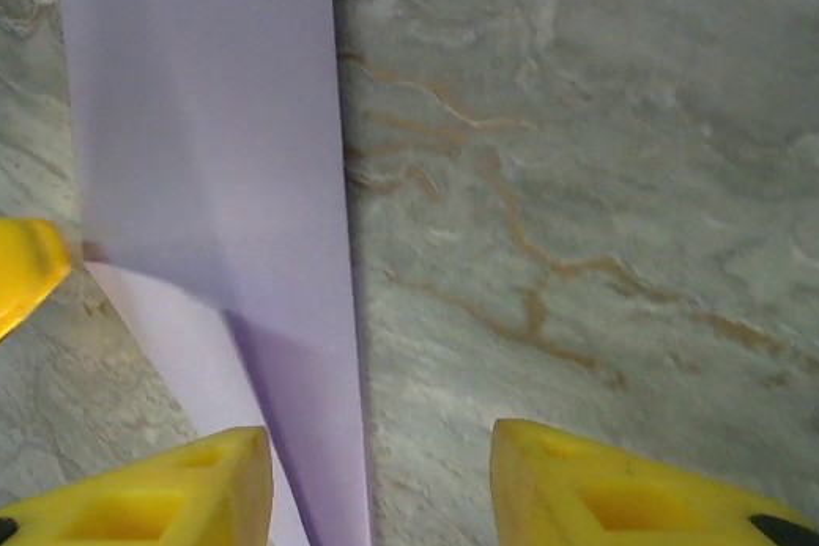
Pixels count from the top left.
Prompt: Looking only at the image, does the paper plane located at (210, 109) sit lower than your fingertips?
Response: No.

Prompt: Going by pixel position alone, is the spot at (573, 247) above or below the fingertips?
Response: In the frame, the spot at (573, 247) is above the fingertips.

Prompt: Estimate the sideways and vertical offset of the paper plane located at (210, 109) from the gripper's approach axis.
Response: Move 4.0 cm to the left and 3.4 cm up.

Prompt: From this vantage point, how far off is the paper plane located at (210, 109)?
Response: The depth is 14.5 cm.

